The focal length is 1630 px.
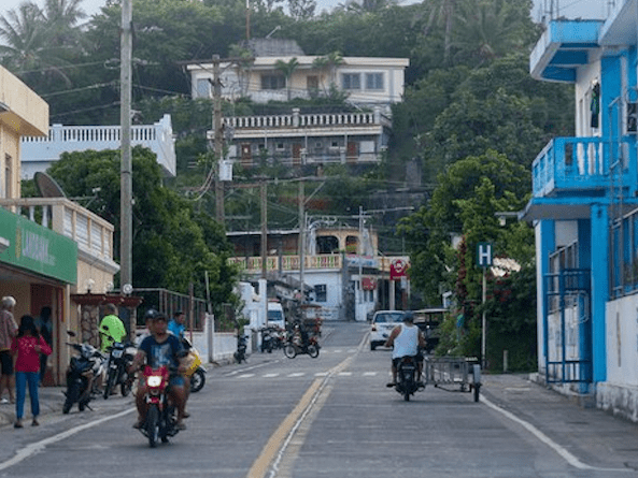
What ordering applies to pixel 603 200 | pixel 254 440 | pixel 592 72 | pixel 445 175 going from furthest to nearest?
1. pixel 445 175
2. pixel 592 72
3. pixel 603 200
4. pixel 254 440

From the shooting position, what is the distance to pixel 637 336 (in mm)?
24932

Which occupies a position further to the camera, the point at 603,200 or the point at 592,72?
the point at 592,72

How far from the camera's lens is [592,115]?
119 ft

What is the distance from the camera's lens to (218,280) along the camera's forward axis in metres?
66.8

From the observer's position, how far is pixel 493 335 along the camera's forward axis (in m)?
45.8

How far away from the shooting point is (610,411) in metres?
26.9

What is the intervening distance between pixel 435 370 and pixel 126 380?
6.06 m

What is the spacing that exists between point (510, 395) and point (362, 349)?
4167 cm

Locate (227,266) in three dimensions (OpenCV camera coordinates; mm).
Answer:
(-3814, 1167, 68035)

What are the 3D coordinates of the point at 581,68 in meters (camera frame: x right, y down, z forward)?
(6.09, -3.97, 37.69)

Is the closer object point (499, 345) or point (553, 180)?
point (553, 180)

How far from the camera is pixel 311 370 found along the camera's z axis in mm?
47359

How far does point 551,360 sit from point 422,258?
3717 cm

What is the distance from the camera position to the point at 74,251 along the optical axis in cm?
3735

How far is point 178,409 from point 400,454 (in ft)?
11.2

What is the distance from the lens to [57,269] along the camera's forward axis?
115 ft

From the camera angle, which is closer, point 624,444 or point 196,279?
point 624,444

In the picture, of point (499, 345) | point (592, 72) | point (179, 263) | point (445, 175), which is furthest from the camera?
point (445, 175)

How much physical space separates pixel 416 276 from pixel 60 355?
39546 mm

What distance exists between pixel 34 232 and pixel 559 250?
11.4m

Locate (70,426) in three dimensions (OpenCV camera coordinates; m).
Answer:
(-3.55, 2.69, 23.38)

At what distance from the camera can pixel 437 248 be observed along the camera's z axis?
7253 cm
